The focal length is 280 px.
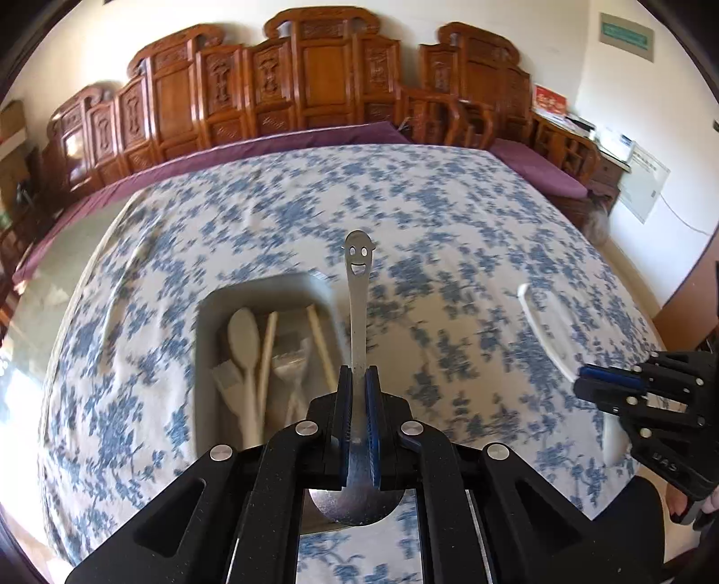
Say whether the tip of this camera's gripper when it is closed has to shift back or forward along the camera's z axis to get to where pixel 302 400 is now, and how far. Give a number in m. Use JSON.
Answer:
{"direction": "forward", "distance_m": 0.093}

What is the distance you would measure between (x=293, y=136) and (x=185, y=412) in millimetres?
1118

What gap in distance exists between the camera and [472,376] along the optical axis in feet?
0.80

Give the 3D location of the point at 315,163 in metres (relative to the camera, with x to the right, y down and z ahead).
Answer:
(-0.092, -0.300, 0.525)

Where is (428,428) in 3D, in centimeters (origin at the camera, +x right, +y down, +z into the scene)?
(2.2, 3.8, 7.9)

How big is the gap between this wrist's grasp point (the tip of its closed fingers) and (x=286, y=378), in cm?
11.3

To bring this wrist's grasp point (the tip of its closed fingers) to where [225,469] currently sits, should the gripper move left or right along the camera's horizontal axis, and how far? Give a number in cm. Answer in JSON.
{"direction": "left", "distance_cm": 3.6}

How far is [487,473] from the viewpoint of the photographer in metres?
0.06

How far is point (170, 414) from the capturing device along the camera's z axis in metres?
0.20

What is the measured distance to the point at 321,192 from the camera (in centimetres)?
44.3

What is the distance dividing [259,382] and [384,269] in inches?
7.56

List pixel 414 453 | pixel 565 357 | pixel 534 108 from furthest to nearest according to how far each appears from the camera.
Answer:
pixel 534 108, pixel 565 357, pixel 414 453

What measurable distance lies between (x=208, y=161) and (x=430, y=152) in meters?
0.83

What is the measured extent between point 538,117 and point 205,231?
169.5cm

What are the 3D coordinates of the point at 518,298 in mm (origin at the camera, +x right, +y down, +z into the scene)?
(201, -9, 307)

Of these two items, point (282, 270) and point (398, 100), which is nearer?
point (282, 270)

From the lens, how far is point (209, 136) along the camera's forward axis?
0.95 meters

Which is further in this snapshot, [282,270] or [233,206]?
[233,206]

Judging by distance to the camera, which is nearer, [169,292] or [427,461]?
[427,461]

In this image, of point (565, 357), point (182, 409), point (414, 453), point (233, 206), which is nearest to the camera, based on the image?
point (414, 453)

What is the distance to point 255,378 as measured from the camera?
0.740 feet

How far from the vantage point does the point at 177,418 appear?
0.20 meters

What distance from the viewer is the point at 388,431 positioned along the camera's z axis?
0.262 feet

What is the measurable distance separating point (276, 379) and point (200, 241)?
0.27 metres

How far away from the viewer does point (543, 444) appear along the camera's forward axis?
196mm

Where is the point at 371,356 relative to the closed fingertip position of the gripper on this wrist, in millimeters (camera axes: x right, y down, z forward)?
(12, 13, 127)

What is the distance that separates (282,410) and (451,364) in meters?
0.16
